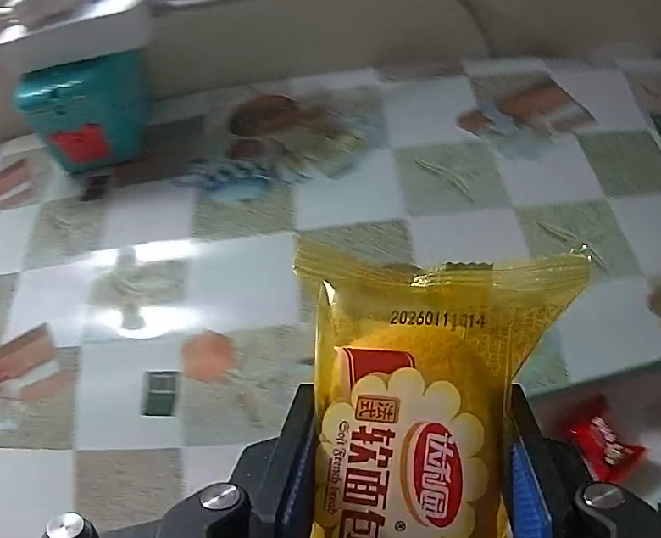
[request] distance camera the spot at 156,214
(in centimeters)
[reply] It's roughly 32.7 centimeters from the lens.
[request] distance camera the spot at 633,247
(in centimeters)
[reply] Around 27.4 centimeters.
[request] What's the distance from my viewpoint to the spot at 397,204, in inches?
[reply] Approximately 12.2 inches.
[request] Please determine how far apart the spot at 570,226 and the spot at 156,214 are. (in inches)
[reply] Close to 10.3 inches.
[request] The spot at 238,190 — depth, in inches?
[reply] The depth is 13.0 inches.
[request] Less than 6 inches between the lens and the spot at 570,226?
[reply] No
